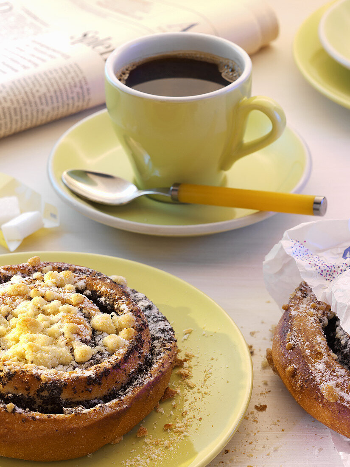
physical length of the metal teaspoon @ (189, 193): 13.7 centimetres
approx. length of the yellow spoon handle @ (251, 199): 7.7 centimetres
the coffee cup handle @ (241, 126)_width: 2.4 centimetres
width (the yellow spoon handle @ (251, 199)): 0.9 centimetres
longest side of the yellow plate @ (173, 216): 14.4 centimetres
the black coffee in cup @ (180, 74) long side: 6.8 centimetres
